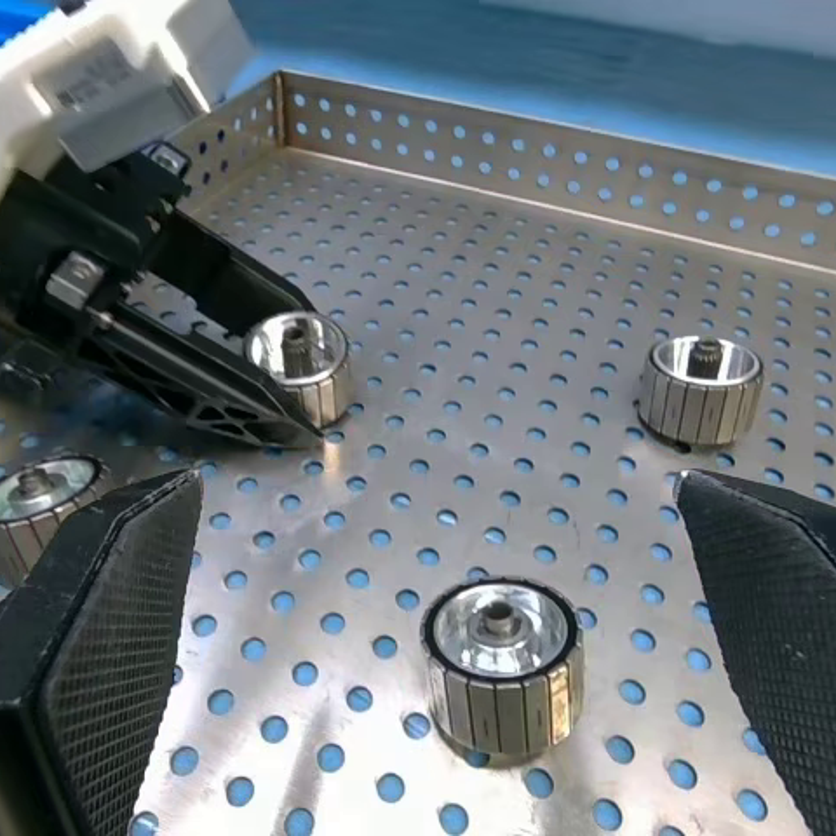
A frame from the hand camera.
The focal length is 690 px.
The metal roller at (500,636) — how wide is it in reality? Looks like 1.3 inches.
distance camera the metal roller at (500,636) Depth: 6.0 inches.
